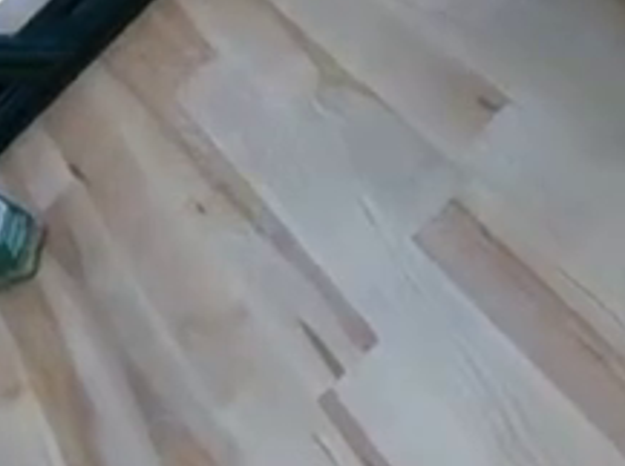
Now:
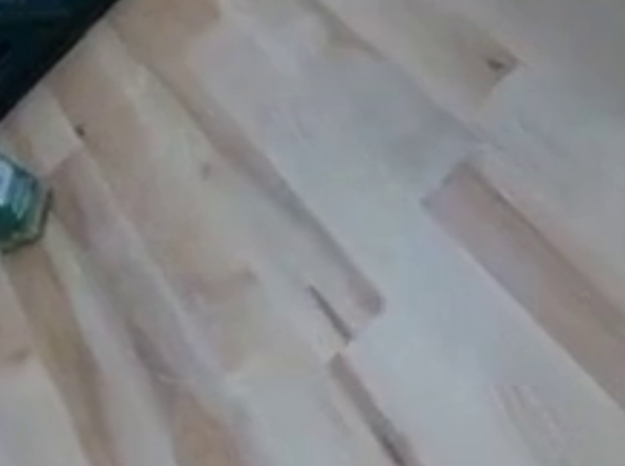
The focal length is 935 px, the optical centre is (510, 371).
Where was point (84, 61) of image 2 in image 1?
[79, 101]
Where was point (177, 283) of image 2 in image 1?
[170, 319]
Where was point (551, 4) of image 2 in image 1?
[540, 44]
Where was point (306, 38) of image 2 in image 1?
[299, 77]
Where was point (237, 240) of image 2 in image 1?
[230, 276]
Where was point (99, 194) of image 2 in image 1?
[93, 230]
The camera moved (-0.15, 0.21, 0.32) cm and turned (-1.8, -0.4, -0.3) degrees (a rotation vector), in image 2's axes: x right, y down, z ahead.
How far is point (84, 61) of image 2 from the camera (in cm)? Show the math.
Same point in image 1: (79, 101)
Lens distortion: small
Corrected for the turn = (79, 101) rotated by (1.8, 0.4, 0.3) degrees = (84, 68)
Disparity in y = 68 − 61 = 7 px, too small to triangulate
Estimated depth ≈ 65.7 cm
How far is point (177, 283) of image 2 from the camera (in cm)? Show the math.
Same point in image 1: (170, 319)
Lens distortion: small
Corrected for the turn = (170, 319) rotated by (1.8, 0.4, 0.3) degrees = (177, 288)
Disparity in y = 288 − 283 = 5 px, too small to triangulate
Estimated depth ≈ 51.7 cm
